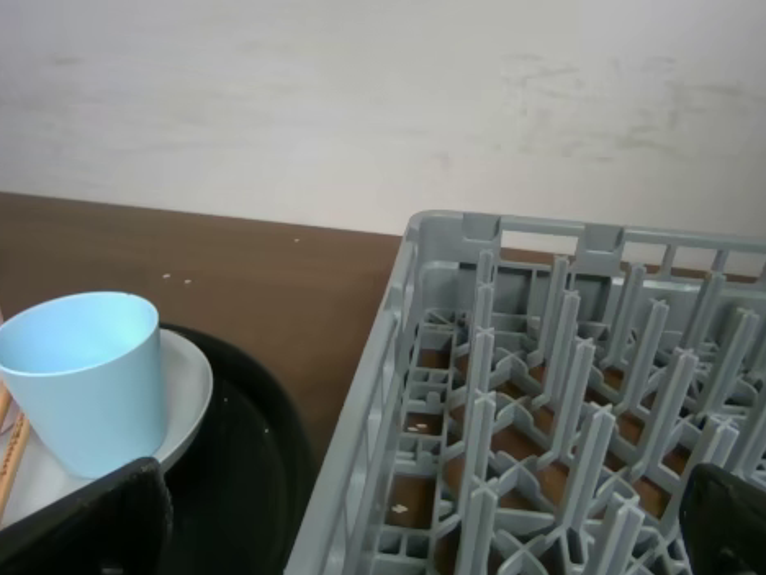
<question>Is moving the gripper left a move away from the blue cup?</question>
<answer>no</answer>
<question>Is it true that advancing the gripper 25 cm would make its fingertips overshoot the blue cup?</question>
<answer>yes</answer>
